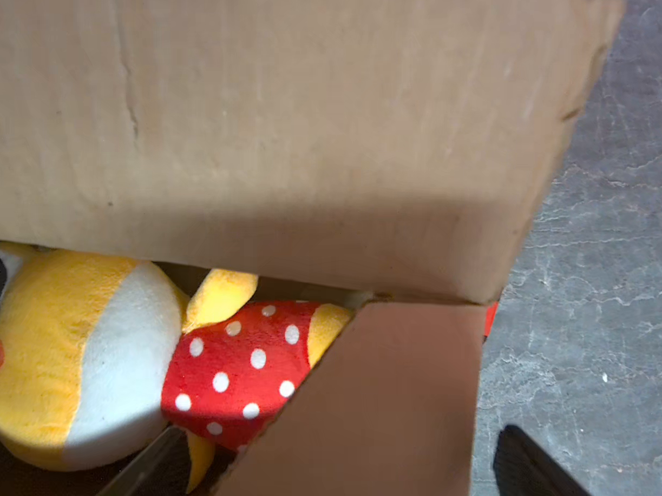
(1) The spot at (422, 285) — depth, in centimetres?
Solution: 9.4 cm
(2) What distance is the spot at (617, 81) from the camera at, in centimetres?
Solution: 27.0 cm
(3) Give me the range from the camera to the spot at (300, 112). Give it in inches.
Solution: 2.9 in
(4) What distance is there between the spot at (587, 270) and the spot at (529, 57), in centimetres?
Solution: 25.8 cm
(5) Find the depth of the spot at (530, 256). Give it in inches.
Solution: 10.5 in
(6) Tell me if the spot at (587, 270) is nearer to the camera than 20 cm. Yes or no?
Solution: no
